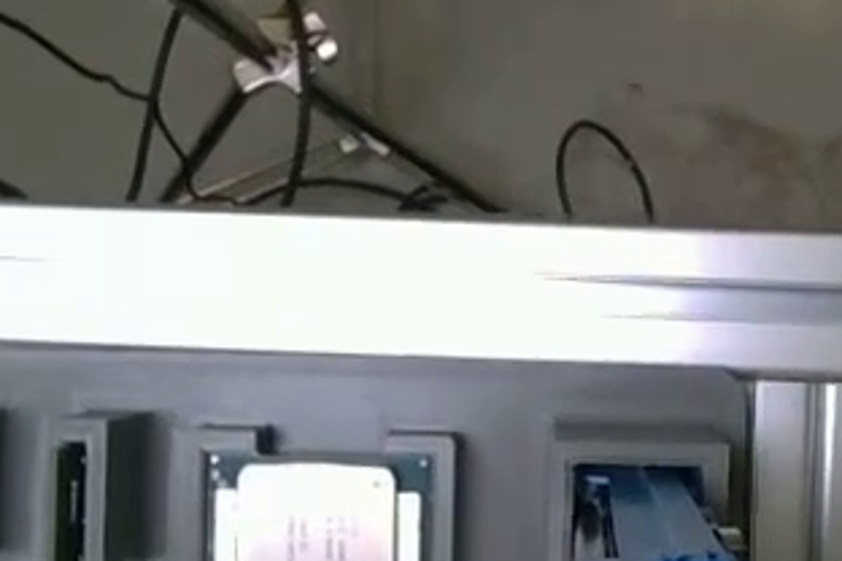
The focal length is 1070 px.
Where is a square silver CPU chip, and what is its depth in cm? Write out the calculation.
Location: (317, 521)
Edge pixels: (236, 552), (395, 552)
Size in pixels = 395 − 236 = 159 px
Actual size ≈ 3.7 cm
Depth = focal length × actual size / size in pixels = 1070 × 3.7 / 159 = 24.9 cm
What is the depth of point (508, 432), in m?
0.263
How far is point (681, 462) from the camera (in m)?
0.222
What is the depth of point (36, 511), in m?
0.261
